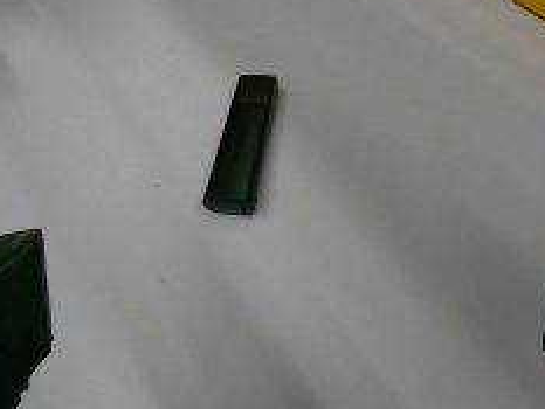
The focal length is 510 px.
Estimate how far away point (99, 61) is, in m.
0.237
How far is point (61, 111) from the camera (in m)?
0.223
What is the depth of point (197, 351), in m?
0.158
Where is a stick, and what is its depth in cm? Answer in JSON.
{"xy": [242, 143], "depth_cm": 18.7}
